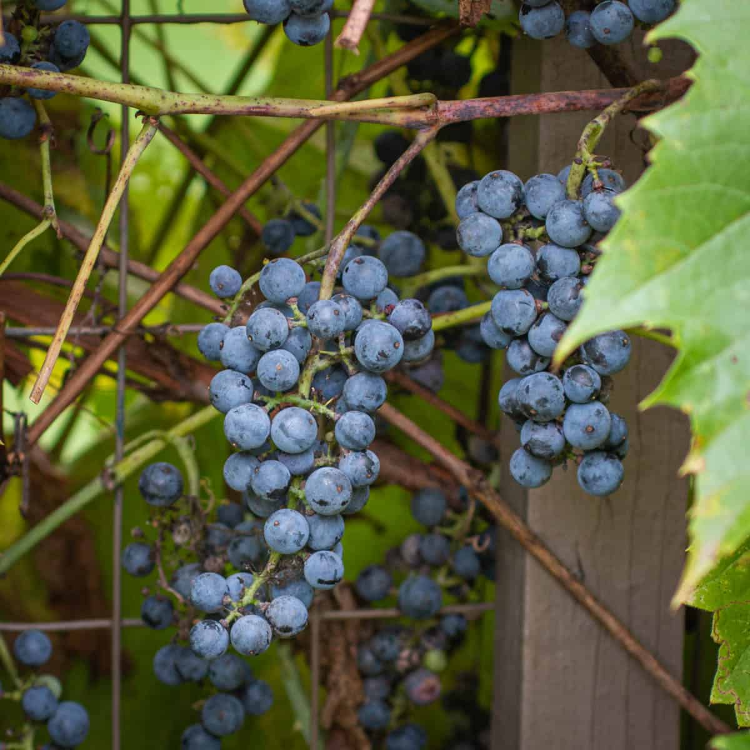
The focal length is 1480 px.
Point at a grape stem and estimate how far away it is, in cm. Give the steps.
Pixel: (91, 255)
Endpoints: (33, 401), (147, 117)
Apparent size = √((147 − 33)² + (401 − 117)²) = 306 px
Actual size ≈ 8.5 cm
Depth = focal length × actual size / apparent size = 1480 × 8.5 / 306 = 41.1 cm
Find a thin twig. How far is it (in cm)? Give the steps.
Pixel: (555, 569)
Endpoints: (384, 404), (720, 734)
Apparent size = √((720 − 384)² + (734 − 404)²) = 471 px
Actual size ≈ 16.5 cm
Depth = focal length × actual size / apparent size = 1480 × 16.5 / 471 = 51.8 cm
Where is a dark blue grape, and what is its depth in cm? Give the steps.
Pixel: (607, 352)
Endpoints: (582, 359), (630, 345)
Apparent size = √((630 − 582)² + (359 − 345)²) = 50 px
Actual size ≈ 1.4 cm
Depth = focal length × actual size / apparent size = 1480 × 1.4 / 50 = 41.4 cm
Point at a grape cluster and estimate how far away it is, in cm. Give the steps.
Pixel: (548, 315)
Endpoints: (528, 180), (586, 491)
Apparent size = √((586 − 528)² + (491 − 180)²) = 316 px
Actual size ≈ 8.8 cm
Depth = focal length × actual size / apparent size = 1480 × 8.8 / 316 = 41.2 cm
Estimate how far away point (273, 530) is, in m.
0.388
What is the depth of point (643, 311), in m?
0.318
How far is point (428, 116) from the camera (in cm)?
41.8
